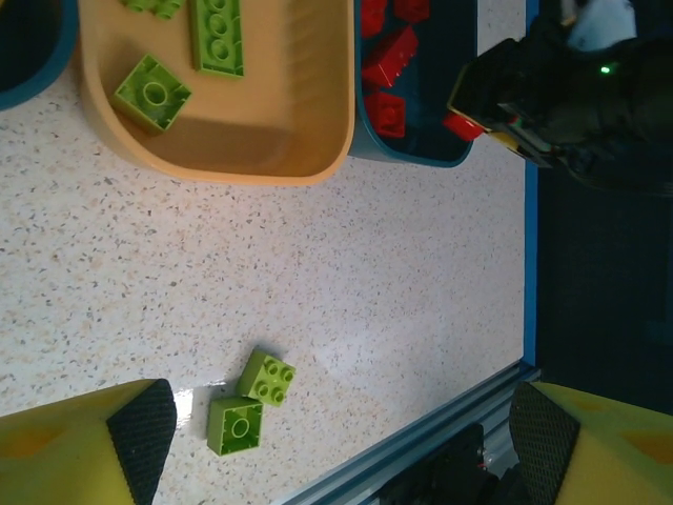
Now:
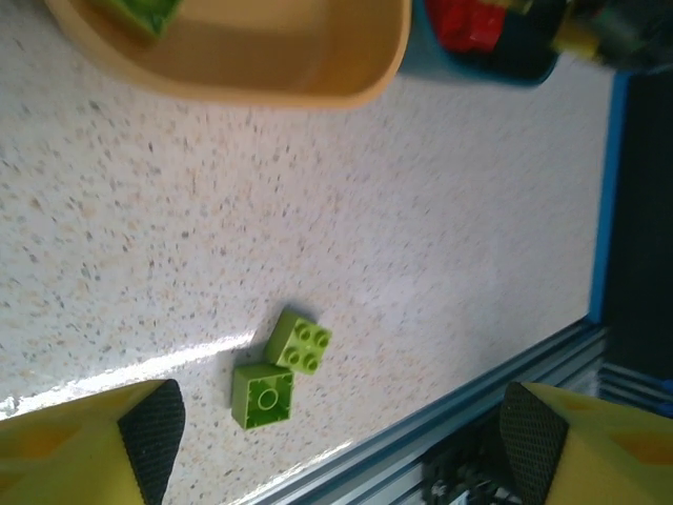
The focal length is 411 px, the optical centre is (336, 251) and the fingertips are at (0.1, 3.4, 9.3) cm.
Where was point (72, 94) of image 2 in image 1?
[91, 172]
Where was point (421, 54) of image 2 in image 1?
[364, 140]
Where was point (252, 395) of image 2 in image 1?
[227, 424]
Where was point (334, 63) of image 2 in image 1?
[296, 149]
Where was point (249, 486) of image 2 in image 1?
out of view
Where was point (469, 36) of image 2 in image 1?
[400, 128]
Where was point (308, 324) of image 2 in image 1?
[275, 361]
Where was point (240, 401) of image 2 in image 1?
[216, 429]
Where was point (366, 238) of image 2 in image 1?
[324, 287]
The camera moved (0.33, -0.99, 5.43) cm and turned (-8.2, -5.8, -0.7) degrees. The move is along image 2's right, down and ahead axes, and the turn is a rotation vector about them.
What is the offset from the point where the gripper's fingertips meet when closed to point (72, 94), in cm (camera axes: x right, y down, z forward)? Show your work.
In image 1: (91, 172)
Lens distortion: small
Without the rotation = (91, 172) rotated by (8.2, 5.8, 0.7) degrees = (138, 112)
Disparity in x = 138 - 72 = 66 px
Pixels from centre = 138 - 336 = -198 px
Depth = (focal length × move right - pixels from centre × move ahead) / disparity = (411 × 0.33 - (-198) × 5.43) / 66 = (135.63 - (-1075.14)) / 66 = 1210.77 / 66 = 18.3 cm
Right of the camera ≈ -12.0 cm
Down from the camera ≈ -7.1 cm
From the fingertips = (right, down, depth) - fingertips = (-12.0, -7.1, 18.3) - (0.1, 3.4, 9.3) = (-12.1, -10.5, 9.0) cm
Would closing now pinch that exact spot? no
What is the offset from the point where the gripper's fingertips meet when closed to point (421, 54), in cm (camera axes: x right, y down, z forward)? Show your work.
In image 1: (364, 140)
Lens distortion: small, but there's too little parallax to triangulate reliably
Depth ≈ 23.9 cm
Right of the camera ≈ 5.0 cm
Down from the camera ≈ -11.6 cm
From the fingertips = (right, down, depth) - fingertips = (5.0, -11.6, 23.9) - (0.1, 3.4, 9.3) = (4.9, -15.0, 14.6) cm
Would closing now pinch that exact spot? no
